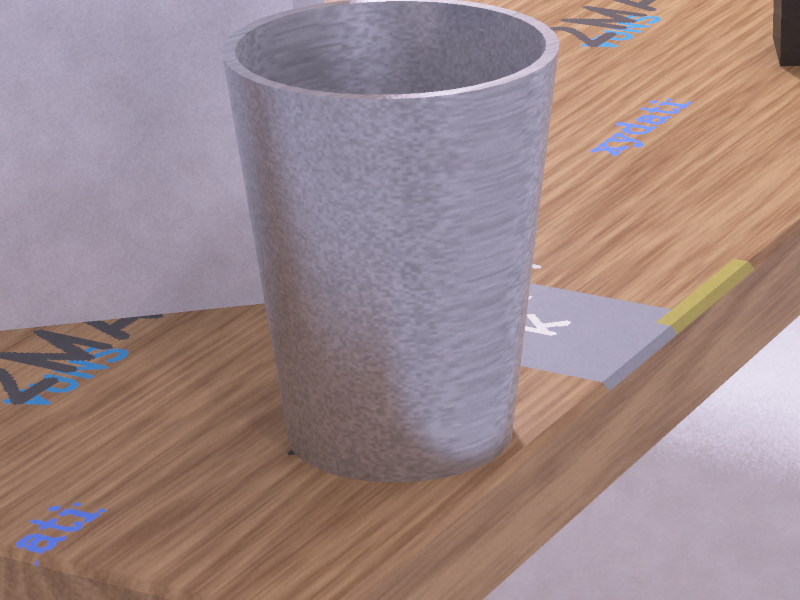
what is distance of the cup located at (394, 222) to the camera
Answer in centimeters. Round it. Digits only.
66
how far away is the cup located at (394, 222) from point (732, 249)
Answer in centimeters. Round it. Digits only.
19
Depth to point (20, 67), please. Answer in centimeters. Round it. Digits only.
75
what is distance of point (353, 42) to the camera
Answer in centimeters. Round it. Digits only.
71
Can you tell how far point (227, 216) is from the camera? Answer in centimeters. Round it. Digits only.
78
